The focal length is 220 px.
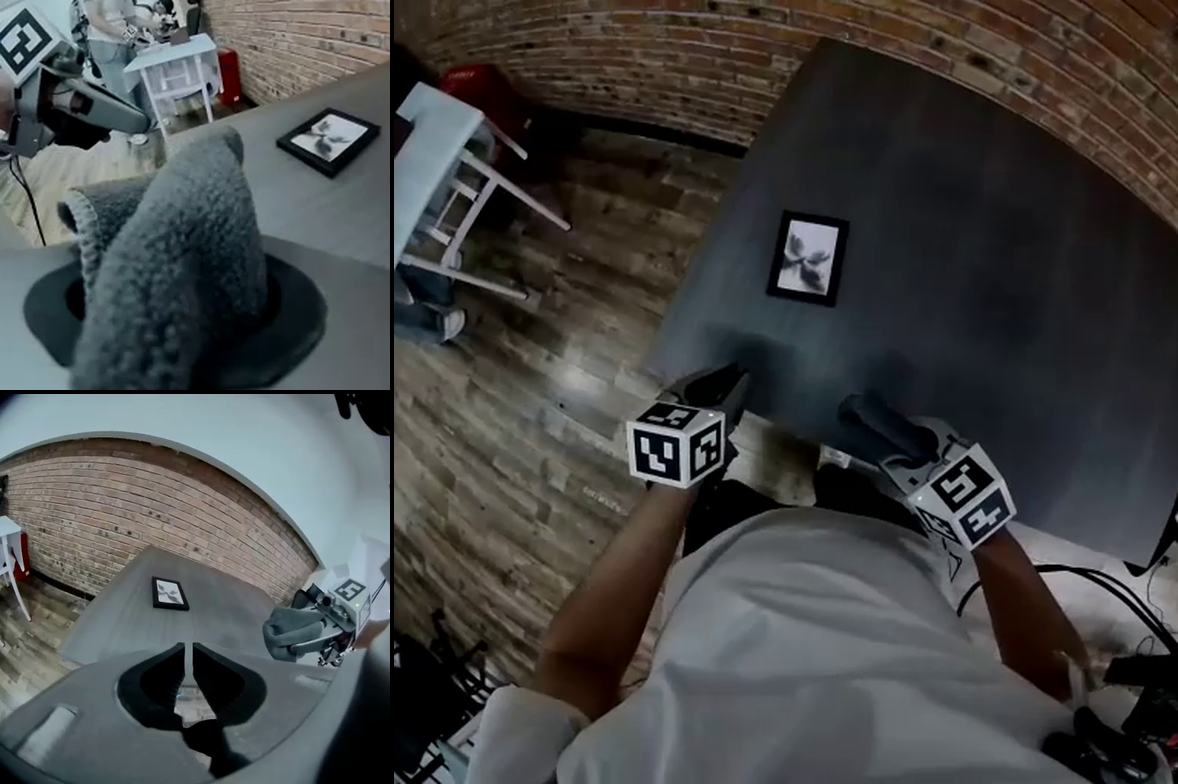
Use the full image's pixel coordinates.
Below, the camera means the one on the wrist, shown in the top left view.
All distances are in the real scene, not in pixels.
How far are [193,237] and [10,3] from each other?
4.762 meters

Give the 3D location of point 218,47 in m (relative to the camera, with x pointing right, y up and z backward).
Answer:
(0.283, 1.565, -1.994)

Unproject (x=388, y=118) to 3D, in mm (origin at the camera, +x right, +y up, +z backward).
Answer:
(378, 116, -332)

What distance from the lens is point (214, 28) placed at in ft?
6.253

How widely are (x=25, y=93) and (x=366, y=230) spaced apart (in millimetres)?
395

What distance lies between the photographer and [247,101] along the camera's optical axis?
193.4cm

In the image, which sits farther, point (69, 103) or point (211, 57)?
point (211, 57)

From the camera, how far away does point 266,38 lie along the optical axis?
3.799 feet

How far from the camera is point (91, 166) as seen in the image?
1855 millimetres

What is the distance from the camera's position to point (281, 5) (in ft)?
2.812

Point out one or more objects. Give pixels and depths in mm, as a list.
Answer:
- grey fleecy cloth [157,220]: 69 mm

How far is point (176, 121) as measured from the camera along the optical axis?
208.9 centimetres

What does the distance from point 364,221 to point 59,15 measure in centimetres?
438.5

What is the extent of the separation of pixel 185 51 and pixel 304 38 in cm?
72.4

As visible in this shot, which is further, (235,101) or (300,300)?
(235,101)

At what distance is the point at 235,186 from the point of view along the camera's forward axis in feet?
0.259

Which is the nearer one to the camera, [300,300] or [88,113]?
[300,300]

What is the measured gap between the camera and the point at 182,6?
2573 mm
